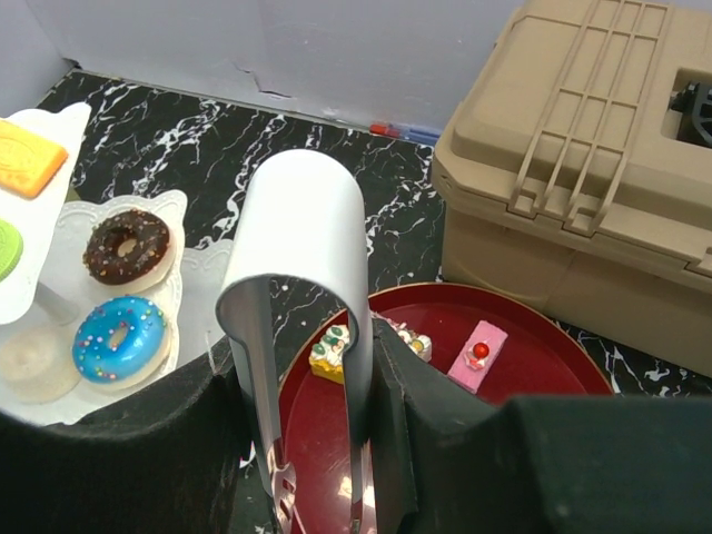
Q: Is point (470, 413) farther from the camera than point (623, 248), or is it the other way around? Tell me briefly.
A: Probably point (623, 248).
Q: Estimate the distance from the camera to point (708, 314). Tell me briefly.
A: Depth: 370 millimetres.
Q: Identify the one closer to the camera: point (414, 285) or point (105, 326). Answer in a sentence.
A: Point (105, 326) sits closer.
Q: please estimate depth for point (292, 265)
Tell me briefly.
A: 61 millimetres or so.
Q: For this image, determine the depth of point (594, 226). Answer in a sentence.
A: Its depth is about 323 millimetres.
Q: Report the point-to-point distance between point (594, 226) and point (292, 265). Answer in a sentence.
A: They're about 310 millimetres apart.
